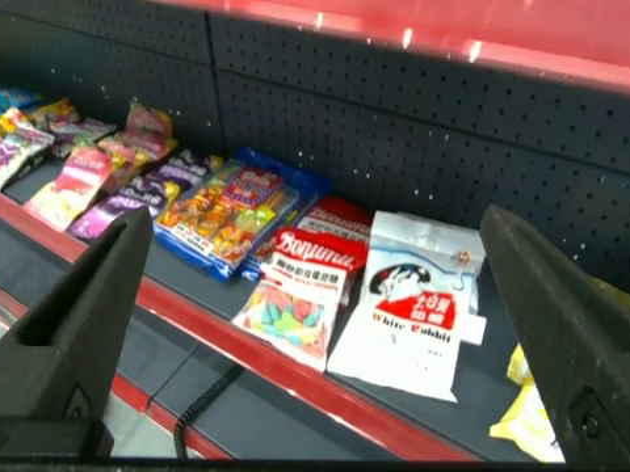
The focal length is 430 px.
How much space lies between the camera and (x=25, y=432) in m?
0.060

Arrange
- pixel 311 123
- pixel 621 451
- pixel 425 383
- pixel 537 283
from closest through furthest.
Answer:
1. pixel 621 451
2. pixel 537 283
3. pixel 425 383
4. pixel 311 123

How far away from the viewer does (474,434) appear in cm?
45.5

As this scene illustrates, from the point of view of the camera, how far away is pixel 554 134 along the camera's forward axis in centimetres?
50.6

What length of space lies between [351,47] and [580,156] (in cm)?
29.5

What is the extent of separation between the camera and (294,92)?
635 mm

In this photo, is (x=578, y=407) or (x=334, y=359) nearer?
(x=578, y=407)

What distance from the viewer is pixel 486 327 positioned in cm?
54.5

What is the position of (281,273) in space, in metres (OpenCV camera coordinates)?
(-0.044, 0.049, 0.556)

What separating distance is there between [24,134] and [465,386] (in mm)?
859

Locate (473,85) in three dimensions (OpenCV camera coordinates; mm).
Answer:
(182, -173, 514)

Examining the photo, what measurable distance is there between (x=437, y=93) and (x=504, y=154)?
0.362 feet

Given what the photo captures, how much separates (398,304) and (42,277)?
1.046 m

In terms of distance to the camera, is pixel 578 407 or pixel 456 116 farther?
pixel 456 116

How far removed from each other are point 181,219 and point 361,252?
265mm

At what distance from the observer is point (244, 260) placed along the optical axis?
596 mm

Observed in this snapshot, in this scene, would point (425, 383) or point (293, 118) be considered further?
point (293, 118)

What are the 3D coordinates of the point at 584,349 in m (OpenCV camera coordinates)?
(0.050, 0.021, 0.084)

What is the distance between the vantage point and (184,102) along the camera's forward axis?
0.766m

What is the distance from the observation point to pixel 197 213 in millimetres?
632

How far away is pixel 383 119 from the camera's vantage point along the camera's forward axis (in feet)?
1.955

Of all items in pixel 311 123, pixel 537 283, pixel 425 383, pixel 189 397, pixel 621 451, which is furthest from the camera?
pixel 189 397

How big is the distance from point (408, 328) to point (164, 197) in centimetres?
42.9
